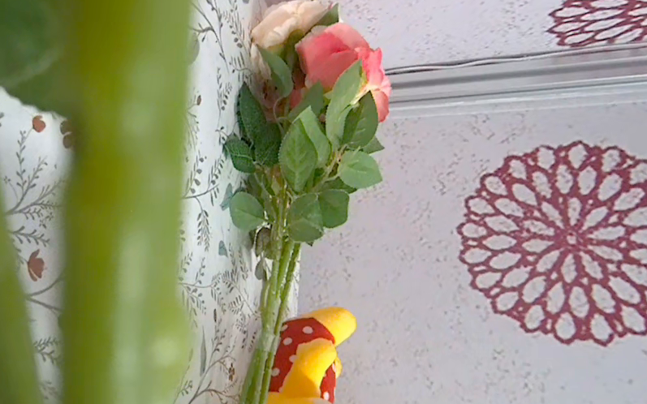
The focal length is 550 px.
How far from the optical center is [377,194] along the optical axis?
30.01 inches

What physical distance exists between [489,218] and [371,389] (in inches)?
9.17

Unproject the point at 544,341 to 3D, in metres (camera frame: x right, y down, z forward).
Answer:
(0.217, 0.143, 0.701)

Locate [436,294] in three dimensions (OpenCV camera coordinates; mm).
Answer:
(118, 103, 727)

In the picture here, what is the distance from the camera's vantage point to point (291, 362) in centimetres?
49.4

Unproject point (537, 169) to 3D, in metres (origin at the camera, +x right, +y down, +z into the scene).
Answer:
(0.222, -0.033, 0.747)

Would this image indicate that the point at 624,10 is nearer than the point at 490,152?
Yes

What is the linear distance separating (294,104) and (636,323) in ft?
1.42

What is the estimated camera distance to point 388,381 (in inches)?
27.88

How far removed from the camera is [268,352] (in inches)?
16.22

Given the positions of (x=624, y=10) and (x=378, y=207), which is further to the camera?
(x=378, y=207)

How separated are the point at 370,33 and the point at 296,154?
11.34 inches

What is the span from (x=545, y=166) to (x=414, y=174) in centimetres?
13.3

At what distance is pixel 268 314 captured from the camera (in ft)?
1.38

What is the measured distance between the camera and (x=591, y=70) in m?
0.74

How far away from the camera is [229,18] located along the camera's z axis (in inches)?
17.03

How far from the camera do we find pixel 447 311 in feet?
2.37

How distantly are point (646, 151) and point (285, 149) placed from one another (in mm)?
458

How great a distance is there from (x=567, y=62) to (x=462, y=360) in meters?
0.33

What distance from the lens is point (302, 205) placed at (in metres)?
0.43
